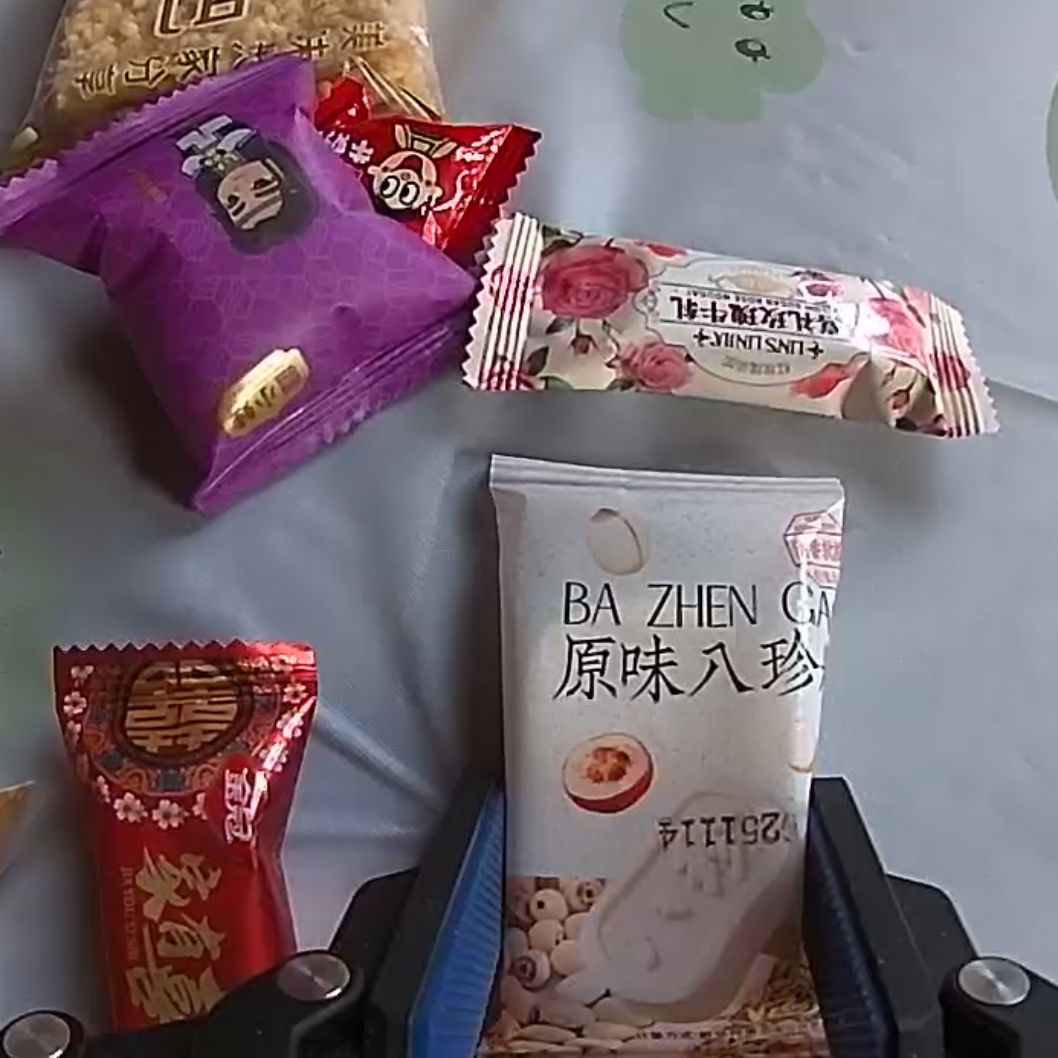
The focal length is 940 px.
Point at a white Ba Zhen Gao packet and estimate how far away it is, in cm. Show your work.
Position in the image: (674, 648)
Edge pixels: (506, 777), (812, 780)
Size in pixels = sqrt((812 - 506)^2 + (780 - 777)^2) = 306 px
Actual size ≈ 3.8 cm
Distance = focal length * actual size / size in pixels = 940 * 3.8 / 306 = 11.7 cm
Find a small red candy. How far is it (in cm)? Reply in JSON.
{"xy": [445, 167], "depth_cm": 14.0}
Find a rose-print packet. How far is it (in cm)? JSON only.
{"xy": [735, 327], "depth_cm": 13.7}
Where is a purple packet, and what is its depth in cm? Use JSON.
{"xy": [246, 281], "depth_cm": 11.4}
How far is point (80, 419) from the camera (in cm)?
12.9
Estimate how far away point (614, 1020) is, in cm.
10.7
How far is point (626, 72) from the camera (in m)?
0.17
